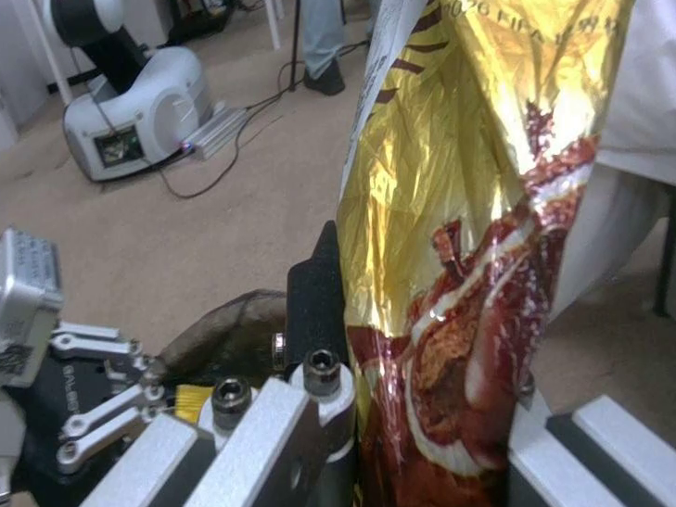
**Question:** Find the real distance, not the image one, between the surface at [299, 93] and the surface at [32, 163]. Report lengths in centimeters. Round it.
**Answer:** 128 centimeters.

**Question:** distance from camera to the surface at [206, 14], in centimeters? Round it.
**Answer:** 277 centimeters.

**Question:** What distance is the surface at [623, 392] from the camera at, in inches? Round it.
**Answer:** 28 inches.

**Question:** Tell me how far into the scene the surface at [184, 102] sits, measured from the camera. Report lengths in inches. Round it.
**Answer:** 63 inches.

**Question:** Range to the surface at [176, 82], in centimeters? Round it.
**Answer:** 157 centimeters.

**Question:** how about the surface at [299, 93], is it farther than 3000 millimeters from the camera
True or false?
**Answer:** False.

